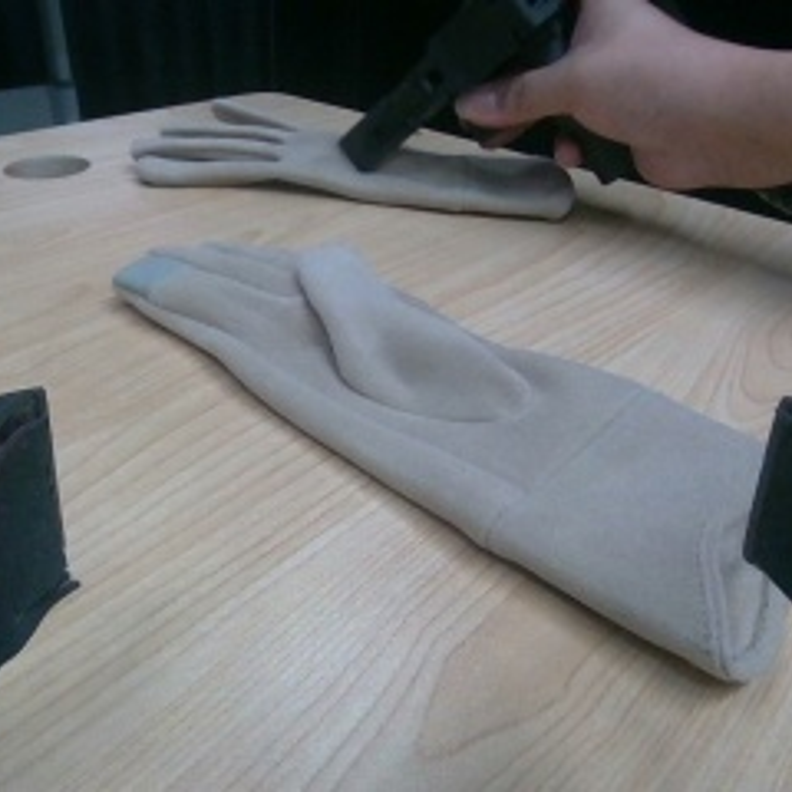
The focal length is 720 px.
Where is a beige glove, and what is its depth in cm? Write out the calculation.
Pixel: (242, 153)
Opposite edges: (140, 139), (568, 175)
Apparent span = √((568 - 140)² + (175 - 139)²) = 430 px
Actual span ≈ 24.6 cm
Depth = focal length × actual span / apparent span = 720 × 24.6 / 430 = 41.2 cm
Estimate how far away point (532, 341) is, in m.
0.270
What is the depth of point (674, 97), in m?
0.297
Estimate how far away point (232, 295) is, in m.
0.255
